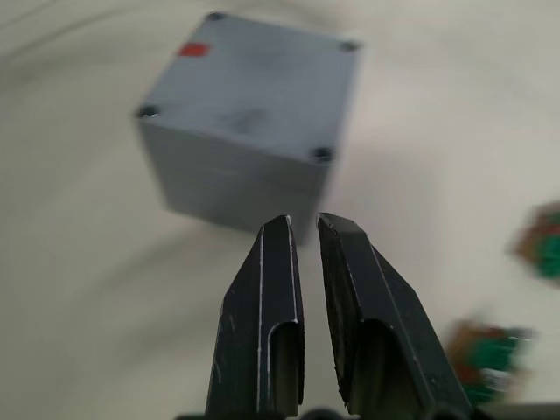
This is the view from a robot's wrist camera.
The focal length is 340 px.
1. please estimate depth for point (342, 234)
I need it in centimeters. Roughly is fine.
Depth: 8 cm.
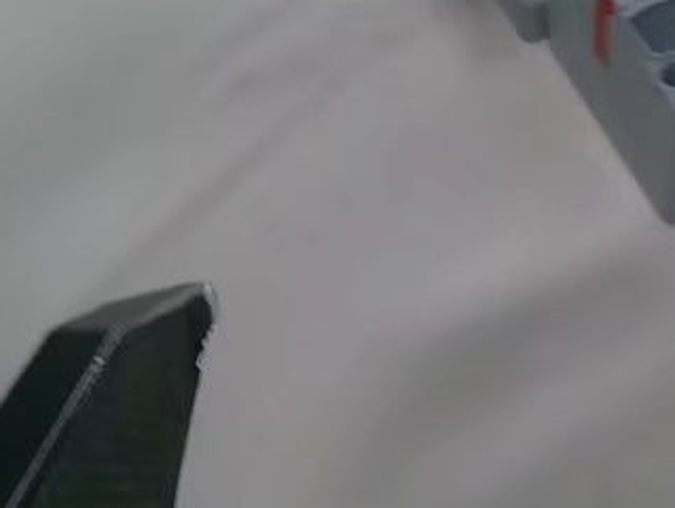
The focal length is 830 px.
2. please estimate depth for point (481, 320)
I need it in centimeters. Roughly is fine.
Depth: 19 cm.
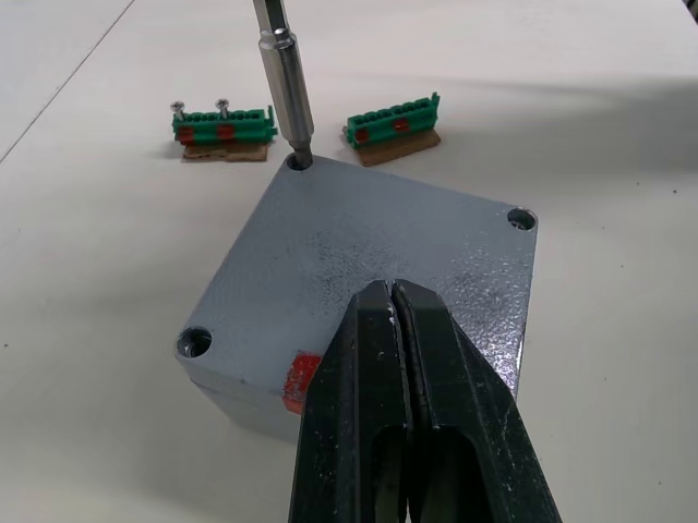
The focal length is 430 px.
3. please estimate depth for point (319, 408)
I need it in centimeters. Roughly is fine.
Depth: 6 cm.
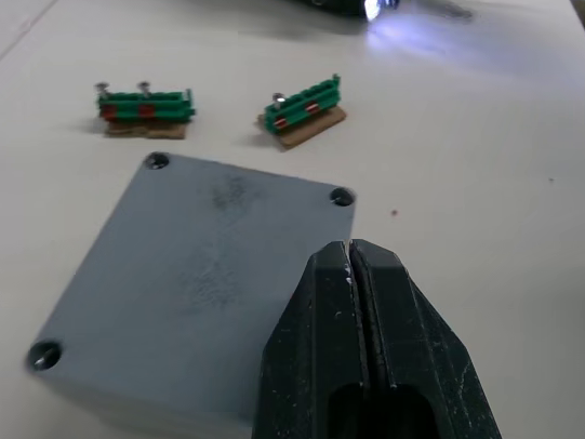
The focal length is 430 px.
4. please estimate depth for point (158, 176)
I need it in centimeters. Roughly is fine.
Depth: 14 cm.
